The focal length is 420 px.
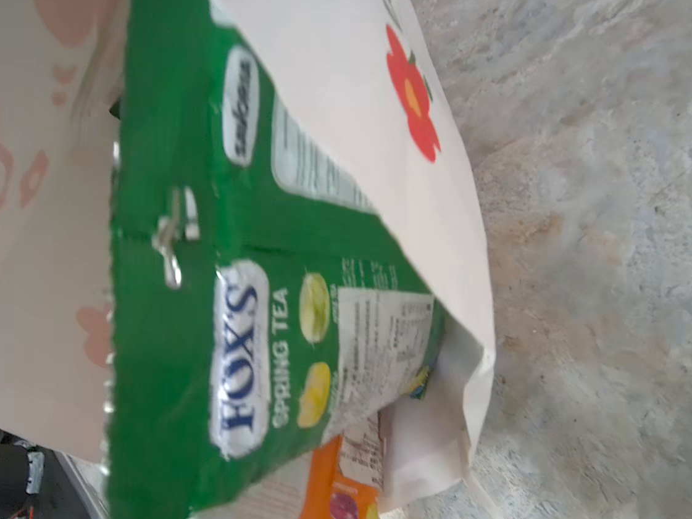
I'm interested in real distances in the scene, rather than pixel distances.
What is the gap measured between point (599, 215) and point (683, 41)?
0.302 ft

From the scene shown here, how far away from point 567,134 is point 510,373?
0.421 ft

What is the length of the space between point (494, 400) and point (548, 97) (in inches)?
6.55

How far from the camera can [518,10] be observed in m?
0.29

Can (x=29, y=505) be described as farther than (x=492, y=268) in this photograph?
Yes

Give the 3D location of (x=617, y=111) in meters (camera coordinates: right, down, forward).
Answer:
(0.142, -0.070, 0.239)

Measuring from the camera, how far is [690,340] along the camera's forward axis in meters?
0.18

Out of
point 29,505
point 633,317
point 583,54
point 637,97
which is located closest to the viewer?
point 633,317

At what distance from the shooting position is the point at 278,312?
8.9 centimetres

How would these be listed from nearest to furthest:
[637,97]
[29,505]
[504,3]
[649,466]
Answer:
1. [649,466]
2. [637,97]
3. [504,3]
4. [29,505]

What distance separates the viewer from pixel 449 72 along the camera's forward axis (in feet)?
0.99

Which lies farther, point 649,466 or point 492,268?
point 492,268

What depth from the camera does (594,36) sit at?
261mm

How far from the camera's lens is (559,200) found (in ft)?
0.77

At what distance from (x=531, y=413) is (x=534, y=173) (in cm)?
12.5

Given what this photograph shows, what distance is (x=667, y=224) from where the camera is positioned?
0.678 ft

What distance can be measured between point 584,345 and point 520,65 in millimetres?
166

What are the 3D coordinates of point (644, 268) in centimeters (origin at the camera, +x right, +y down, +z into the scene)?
(14.0, 0.6, 20.4)

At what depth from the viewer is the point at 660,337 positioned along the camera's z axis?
19.0 centimetres

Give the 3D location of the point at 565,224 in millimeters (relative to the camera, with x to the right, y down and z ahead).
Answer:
(115, -15, 229)

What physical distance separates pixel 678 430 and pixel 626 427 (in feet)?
0.06

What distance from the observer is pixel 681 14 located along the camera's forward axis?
242 mm

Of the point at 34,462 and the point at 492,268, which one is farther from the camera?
the point at 34,462
